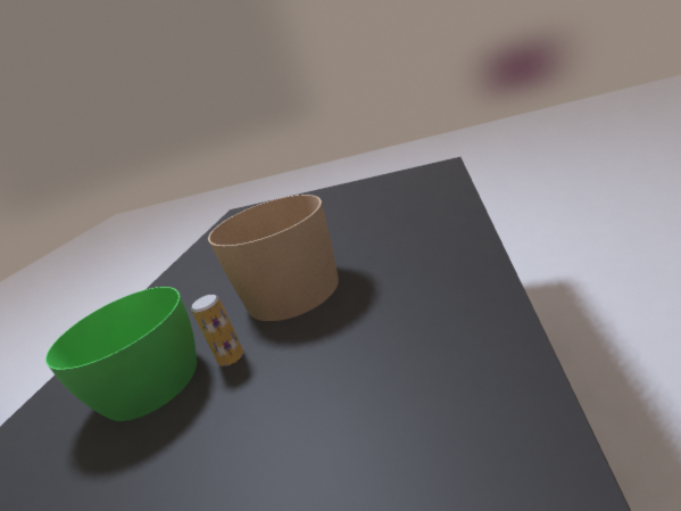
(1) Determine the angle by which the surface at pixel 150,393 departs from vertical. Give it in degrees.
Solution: roughly 15 deg
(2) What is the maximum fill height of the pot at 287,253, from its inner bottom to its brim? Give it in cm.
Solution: roughly 19.1 centimetres
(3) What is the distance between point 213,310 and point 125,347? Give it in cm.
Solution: roughly 14.7 centimetres
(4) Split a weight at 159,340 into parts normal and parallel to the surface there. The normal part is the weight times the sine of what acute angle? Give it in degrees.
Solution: roughly 3 deg
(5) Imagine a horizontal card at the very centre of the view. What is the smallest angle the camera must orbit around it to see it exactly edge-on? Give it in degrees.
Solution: roughly 25 deg
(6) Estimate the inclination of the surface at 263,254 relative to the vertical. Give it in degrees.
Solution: roughly 3 deg
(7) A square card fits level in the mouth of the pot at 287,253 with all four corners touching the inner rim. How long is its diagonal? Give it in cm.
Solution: roughly 25.2 centimetres
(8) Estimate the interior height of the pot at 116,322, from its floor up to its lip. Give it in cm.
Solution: roughly 14.3 centimetres
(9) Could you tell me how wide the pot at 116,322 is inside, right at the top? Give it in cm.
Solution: roughly 22.9 centimetres
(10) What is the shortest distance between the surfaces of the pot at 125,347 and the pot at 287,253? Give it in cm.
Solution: roughly 10.4 centimetres
